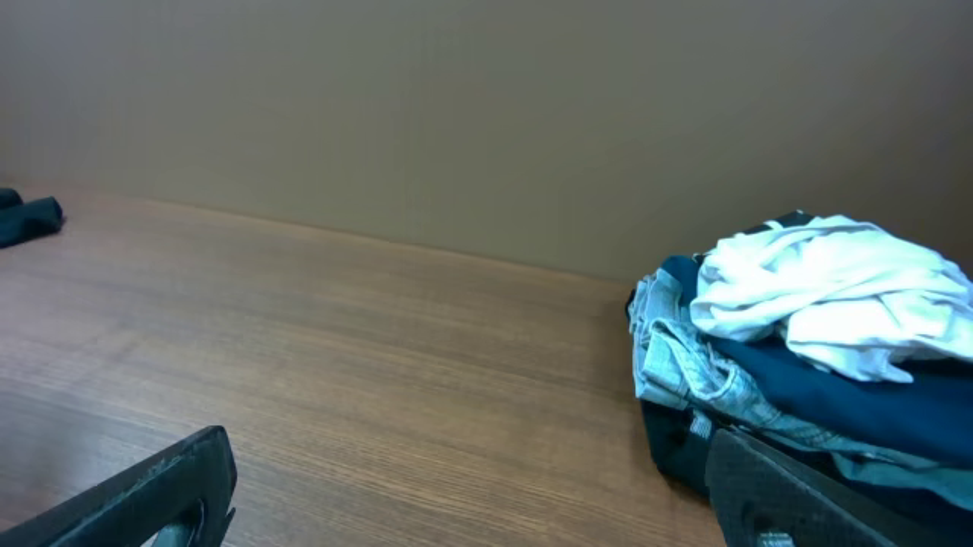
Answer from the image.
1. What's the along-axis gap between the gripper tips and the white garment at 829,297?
Around 23.2 cm forward.
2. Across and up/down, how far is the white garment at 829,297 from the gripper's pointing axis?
Move the gripper 24.0 cm right and 8.6 cm down.
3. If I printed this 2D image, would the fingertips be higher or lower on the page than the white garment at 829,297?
In the 2D image, the fingertips appear lower than the white garment at 829,297.
